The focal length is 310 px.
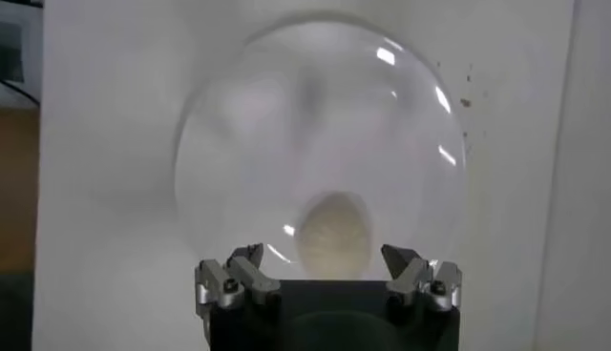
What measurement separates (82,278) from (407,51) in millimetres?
406

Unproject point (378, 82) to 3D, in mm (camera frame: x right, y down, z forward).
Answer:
(77, -105, 347)

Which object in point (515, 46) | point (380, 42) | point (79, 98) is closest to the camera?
point (79, 98)

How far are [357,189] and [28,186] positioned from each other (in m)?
0.972

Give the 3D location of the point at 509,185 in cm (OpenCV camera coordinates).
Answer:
(26.6, 1.1, 41.1)

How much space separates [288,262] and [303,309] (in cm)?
20.2

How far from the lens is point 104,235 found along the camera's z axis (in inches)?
11.88

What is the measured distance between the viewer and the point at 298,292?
15.7 cm

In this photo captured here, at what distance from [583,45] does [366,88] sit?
326 millimetres

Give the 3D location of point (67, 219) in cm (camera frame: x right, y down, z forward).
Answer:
(-22.9, 4.1, 29.3)

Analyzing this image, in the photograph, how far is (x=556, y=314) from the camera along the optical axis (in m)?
0.421

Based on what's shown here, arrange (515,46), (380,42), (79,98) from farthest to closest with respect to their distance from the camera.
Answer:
(515,46)
(380,42)
(79,98)

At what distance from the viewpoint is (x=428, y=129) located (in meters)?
0.363

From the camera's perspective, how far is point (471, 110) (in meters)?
0.389

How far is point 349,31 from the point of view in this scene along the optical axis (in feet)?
1.067

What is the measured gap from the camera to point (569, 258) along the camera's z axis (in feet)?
1.340

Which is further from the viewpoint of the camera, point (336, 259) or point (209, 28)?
point (336, 259)

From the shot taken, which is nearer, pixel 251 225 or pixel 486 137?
pixel 251 225

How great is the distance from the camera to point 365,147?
0.355 meters

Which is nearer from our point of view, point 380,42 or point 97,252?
point 97,252

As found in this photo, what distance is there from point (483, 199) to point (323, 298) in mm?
335

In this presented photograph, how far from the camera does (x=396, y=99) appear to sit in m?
0.354
